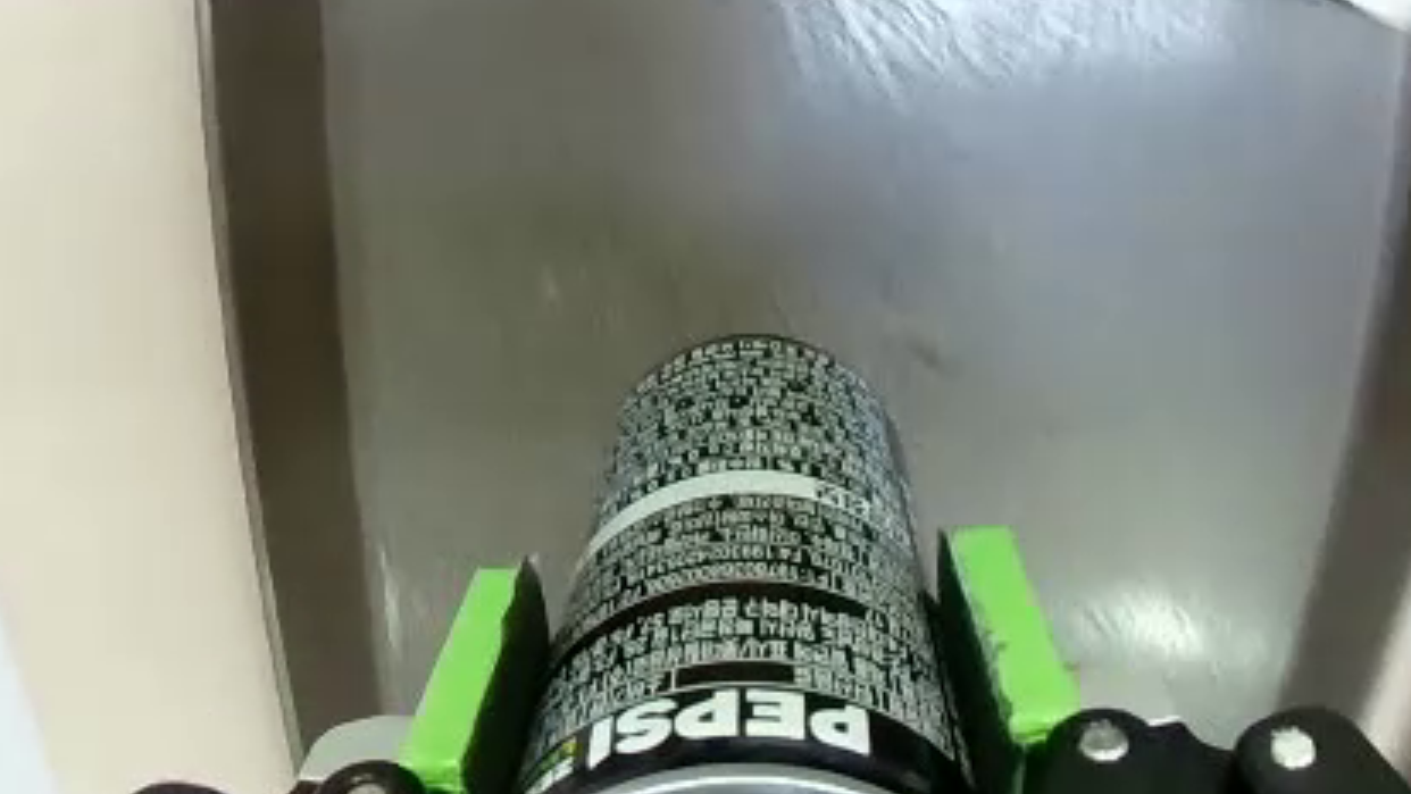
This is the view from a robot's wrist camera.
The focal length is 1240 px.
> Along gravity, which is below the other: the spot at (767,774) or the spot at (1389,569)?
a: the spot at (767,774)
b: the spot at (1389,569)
b
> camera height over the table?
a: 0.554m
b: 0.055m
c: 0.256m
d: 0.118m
c
